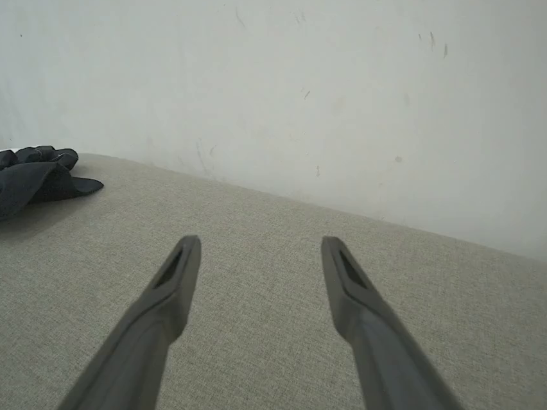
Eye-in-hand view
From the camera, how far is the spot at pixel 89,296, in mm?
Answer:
279 mm
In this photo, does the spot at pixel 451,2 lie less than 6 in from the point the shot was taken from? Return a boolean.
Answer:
false
